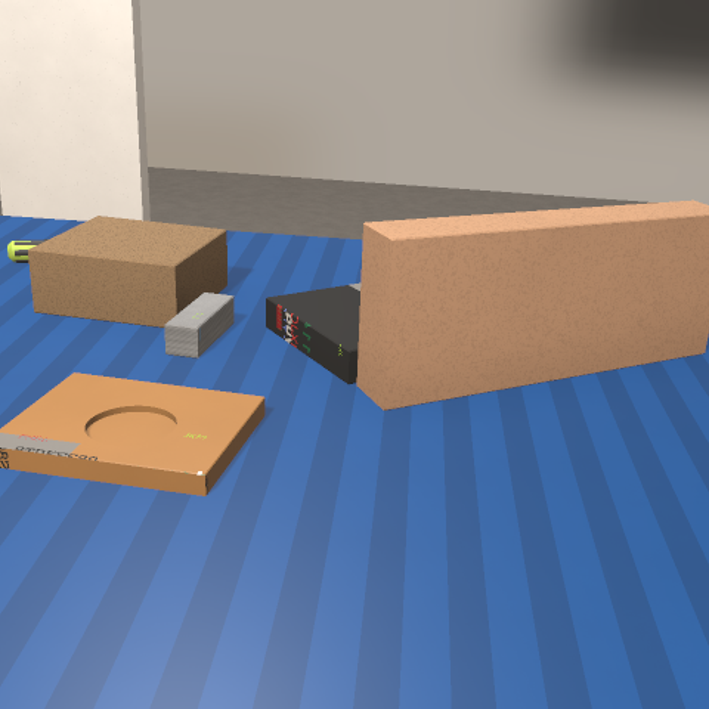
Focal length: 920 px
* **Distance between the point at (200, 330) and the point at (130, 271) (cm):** 7 cm
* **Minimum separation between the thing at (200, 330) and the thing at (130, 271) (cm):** 1 cm
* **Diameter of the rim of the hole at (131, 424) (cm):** 4 cm
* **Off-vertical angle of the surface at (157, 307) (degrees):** 0 deg
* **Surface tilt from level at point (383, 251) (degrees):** 90 deg
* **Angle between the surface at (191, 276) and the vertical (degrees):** 0 deg
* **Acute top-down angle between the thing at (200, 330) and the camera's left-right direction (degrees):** 77 deg
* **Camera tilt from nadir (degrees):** 67 deg
